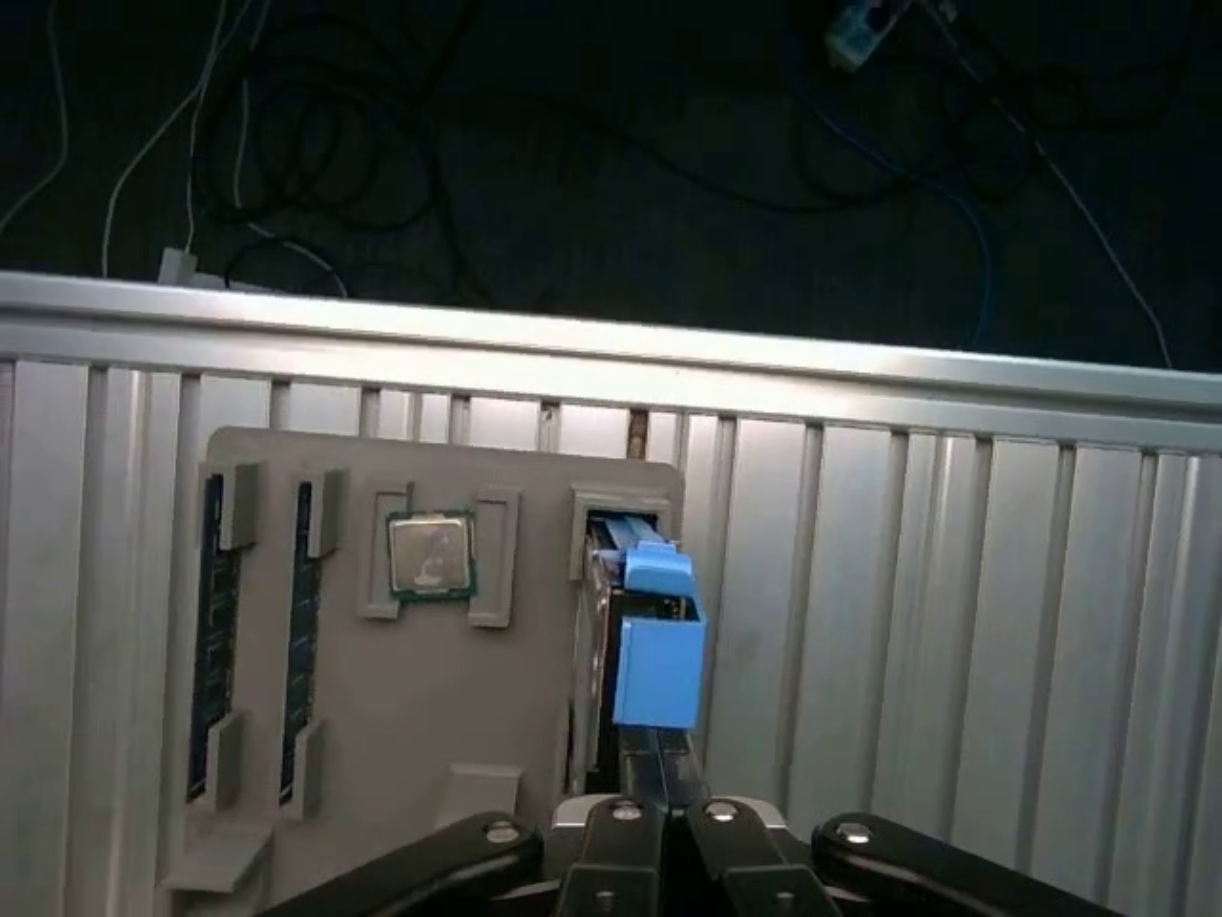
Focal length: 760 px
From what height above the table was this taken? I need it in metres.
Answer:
It's 0.338 m up.
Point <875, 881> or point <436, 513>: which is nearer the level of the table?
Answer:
Point <436, 513> is lower.
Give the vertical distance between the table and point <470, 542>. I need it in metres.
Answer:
Its height is 0.018 m.
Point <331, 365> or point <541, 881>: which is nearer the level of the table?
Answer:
It's point <331, 365>.
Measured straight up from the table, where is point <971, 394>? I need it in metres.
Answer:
Its height is 0.000 m.
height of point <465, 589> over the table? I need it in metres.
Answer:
It's 0.018 m up.
